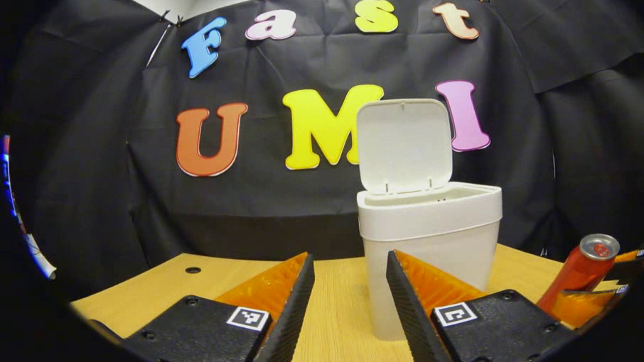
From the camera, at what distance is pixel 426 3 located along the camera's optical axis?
2.126 feet

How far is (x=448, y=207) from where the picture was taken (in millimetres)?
209

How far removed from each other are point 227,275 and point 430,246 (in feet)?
1.843

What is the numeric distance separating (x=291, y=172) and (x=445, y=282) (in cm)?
62.6

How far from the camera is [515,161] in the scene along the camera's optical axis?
1.928ft

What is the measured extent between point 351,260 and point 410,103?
20.55 inches

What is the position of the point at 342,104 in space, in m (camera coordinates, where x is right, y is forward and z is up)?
(0.063, 0.701, 0.282)

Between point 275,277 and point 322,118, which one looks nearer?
point 275,277

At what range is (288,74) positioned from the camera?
0.711 meters

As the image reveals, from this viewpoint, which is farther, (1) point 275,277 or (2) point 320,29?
(2) point 320,29

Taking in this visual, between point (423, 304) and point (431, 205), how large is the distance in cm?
15.3

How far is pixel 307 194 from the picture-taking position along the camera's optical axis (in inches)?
26.63

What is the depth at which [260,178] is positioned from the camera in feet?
2.272

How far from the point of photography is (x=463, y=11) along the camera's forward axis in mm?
597

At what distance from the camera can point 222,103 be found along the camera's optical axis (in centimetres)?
70.4

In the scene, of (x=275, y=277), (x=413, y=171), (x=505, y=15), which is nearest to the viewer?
(x=275, y=277)

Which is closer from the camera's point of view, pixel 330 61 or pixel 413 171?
pixel 413 171

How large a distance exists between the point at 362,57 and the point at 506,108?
1.984ft

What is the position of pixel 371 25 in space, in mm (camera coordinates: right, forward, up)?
(178, 684, 698)

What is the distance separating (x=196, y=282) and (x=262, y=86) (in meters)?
0.731

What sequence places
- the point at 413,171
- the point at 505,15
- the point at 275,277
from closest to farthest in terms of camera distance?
1. the point at 275,277
2. the point at 413,171
3. the point at 505,15

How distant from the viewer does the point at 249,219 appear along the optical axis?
670 mm

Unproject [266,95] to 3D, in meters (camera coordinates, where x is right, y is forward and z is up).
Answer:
(-0.200, 0.716, 0.328)
